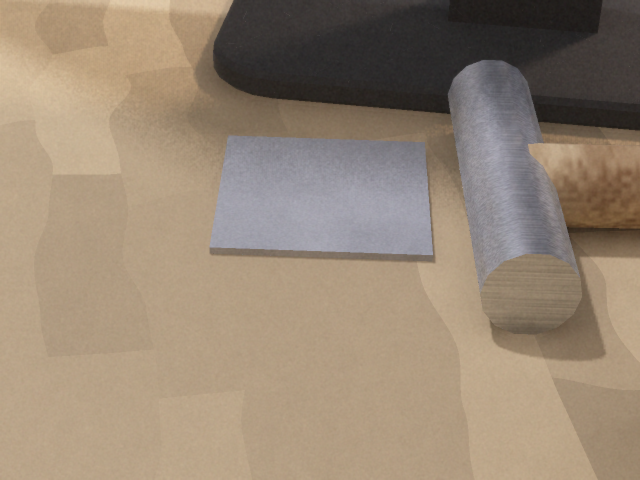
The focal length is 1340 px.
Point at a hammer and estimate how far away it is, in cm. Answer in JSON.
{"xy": [531, 198], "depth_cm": 36.9}
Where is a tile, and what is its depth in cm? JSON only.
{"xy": [323, 199], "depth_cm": 41.1}
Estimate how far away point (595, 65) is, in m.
0.47
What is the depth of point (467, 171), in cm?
39.6
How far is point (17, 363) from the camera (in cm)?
34.7
